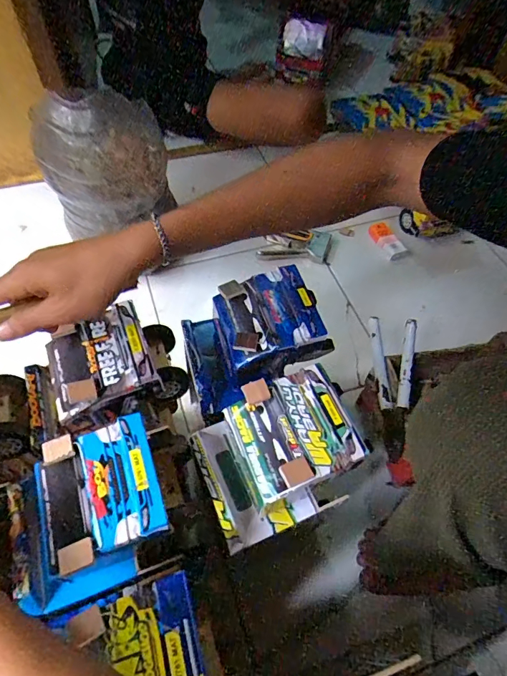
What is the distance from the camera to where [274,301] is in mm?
453

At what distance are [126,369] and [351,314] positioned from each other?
58.4 cm

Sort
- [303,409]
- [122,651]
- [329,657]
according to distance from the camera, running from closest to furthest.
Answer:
1. [122,651]
2. [303,409]
3. [329,657]

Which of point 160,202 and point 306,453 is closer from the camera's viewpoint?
point 306,453

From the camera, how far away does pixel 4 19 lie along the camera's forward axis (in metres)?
0.769

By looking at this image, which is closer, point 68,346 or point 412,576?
point 68,346

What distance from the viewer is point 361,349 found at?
2.666ft

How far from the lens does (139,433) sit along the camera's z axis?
0.358 metres

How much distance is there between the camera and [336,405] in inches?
15.02

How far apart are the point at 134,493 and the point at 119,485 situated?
1.5 centimetres

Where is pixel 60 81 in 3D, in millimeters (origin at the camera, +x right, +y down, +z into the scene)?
(-419, -555, 888)

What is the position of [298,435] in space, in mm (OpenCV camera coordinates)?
(41, 89, 371)

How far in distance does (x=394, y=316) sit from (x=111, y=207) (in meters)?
0.598

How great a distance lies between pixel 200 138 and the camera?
1.089 metres

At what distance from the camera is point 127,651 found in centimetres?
28.1

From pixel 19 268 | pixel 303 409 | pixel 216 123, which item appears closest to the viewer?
pixel 19 268

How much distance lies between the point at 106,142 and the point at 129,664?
62.9cm

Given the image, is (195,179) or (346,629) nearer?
(346,629)

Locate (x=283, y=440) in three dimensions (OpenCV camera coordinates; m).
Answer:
(0.027, 0.093, 0.373)

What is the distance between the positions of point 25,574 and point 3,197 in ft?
3.015

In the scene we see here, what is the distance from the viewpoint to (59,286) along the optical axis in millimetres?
325

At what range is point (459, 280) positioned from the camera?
0.900 meters

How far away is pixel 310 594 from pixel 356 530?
0.114m
